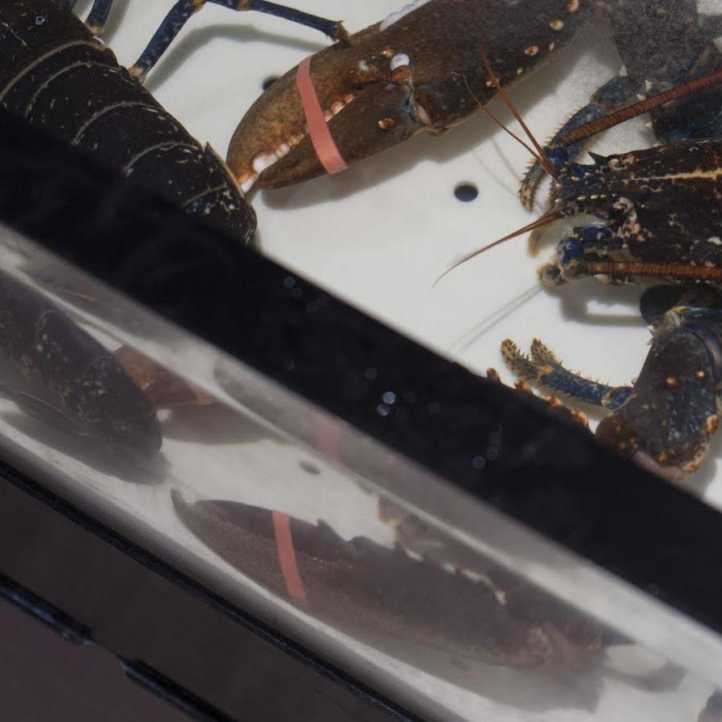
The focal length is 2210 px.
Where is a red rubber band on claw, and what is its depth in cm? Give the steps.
Location: (318, 121)
Edge pixels: (301, 58), (334, 173)
Size in the image = √((334 - 301)² + (173 - 58)²) = 120 px
Real size ≈ 4.5 cm
Depth = focal length × real size / size in the image = 2210 × 4.5 / 120 = 82.9 cm
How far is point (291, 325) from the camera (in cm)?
60.6
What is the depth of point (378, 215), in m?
0.821
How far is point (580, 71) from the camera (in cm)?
82.7
